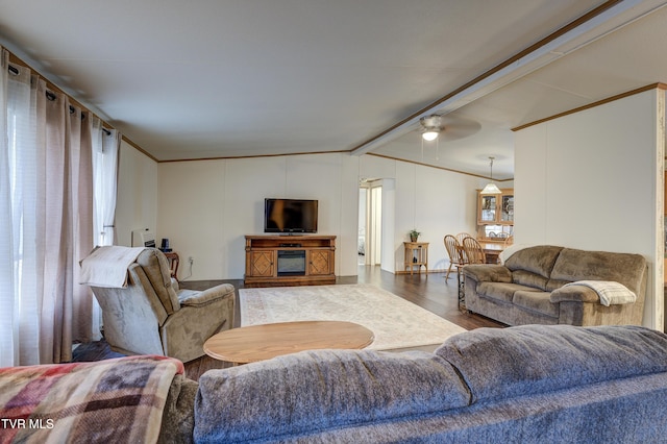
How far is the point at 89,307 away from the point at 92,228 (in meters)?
0.74

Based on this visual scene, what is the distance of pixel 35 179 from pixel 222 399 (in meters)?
2.58

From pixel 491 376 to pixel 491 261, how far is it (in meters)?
7.04

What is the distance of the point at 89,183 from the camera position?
309 centimetres

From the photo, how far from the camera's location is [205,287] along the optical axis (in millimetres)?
5730

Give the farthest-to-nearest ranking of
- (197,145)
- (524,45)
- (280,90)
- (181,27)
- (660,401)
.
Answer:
1. (197,145)
2. (280,90)
3. (524,45)
4. (181,27)
5. (660,401)

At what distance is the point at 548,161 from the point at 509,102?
1049 millimetres

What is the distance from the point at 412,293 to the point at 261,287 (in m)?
2.58

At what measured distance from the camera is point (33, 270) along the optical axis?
2.32 meters

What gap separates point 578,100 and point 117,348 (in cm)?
517

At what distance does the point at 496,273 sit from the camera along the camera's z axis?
14.0 feet

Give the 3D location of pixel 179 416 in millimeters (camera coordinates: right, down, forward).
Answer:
(-264, 333, 577)

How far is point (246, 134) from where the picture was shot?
190 inches

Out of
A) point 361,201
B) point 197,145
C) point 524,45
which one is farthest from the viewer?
point 361,201

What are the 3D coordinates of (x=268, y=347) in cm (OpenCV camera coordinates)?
(-40, 77, 207)

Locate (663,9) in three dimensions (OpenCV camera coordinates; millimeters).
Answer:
(2080, -1338, 2123)

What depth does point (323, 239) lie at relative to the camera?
6477 mm

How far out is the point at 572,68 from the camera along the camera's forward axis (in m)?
2.97

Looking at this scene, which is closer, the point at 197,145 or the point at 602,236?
the point at 602,236

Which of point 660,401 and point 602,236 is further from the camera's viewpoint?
point 602,236

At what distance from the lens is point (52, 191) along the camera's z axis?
255 cm

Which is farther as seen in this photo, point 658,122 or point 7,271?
point 658,122

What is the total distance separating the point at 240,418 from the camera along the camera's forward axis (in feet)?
1.85
